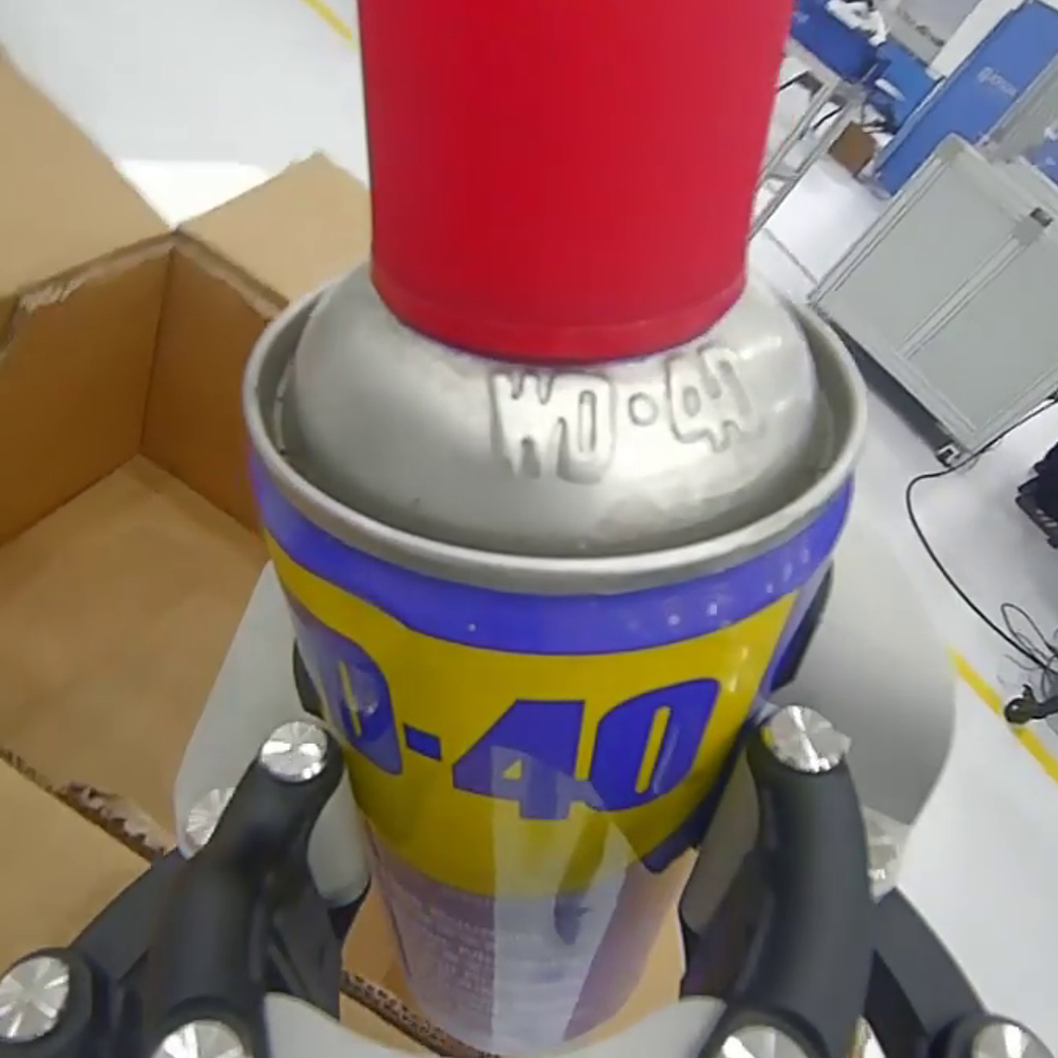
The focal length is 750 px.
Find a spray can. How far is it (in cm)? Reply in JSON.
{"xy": [551, 462], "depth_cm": 6.3}
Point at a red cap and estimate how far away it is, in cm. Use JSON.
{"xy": [573, 88], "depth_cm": 5.1}
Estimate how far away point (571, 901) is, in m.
0.100
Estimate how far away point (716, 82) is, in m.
0.053
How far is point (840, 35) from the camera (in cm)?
274.6
